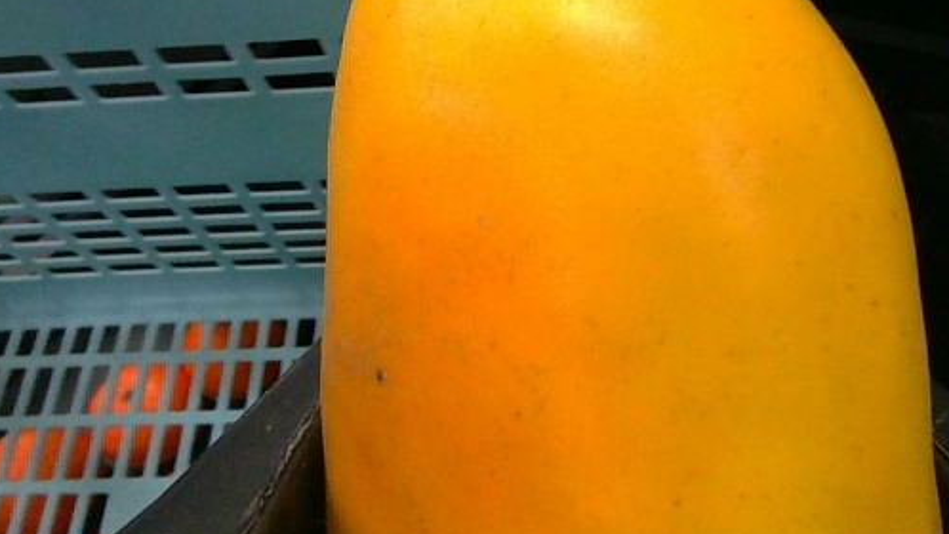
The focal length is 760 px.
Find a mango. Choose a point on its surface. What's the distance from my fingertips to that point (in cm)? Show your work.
Where the fingertips would meet: pixel (599, 342), depth ≈ 10.0 cm
Mango: pixel (625, 370), depth ≈ 5.9 cm
Ahead = object depth - fingertip depth = 5.9 - 10.0 = -4.1 cm
Right of the fingertips ≈ -0.1 cm
Down from the fingertips ≈ -0.7 cm
Distance = √(ahead² + right² + down²) = √((-4.1)² + (-0.1)² + (-0.7)²) = 4.2 cm
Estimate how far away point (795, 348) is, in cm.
6.2
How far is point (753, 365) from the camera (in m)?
0.061
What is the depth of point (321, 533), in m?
0.076
